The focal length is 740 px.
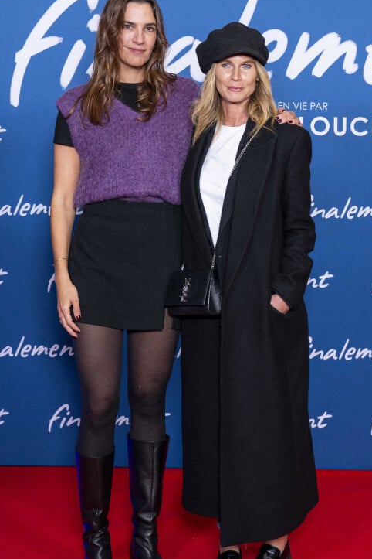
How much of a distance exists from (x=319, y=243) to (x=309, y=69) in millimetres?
698

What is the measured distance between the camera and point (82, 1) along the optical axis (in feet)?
9.90

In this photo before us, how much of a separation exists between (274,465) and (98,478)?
51cm

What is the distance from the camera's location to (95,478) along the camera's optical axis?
7.01 feet

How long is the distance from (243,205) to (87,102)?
533 mm

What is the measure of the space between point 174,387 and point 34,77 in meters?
1.41

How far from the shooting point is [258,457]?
2073 mm

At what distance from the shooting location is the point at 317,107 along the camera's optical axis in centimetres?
300

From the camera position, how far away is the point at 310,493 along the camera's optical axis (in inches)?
87.6

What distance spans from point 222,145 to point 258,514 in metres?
1.05

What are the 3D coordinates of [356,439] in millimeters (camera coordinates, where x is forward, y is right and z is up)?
(3127, 727, -679)

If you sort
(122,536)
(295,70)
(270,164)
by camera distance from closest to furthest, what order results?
(270,164) < (122,536) < (295,70)

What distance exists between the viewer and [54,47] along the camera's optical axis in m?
3.04

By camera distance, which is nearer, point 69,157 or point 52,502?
point 69,157

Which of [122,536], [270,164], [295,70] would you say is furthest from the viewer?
[295,70]

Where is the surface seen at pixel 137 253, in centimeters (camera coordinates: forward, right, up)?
(209, -14, 7)

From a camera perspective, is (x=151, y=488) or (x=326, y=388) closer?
(x=151, y=488)

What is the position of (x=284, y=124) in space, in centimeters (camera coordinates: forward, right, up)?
(208, 28, 43)

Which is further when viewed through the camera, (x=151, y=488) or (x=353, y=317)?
(x=353, y=317)

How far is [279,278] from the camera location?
80.5 inches

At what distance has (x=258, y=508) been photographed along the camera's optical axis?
2.07m

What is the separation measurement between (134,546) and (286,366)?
712 millimetres

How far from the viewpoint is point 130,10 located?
2.07 metres
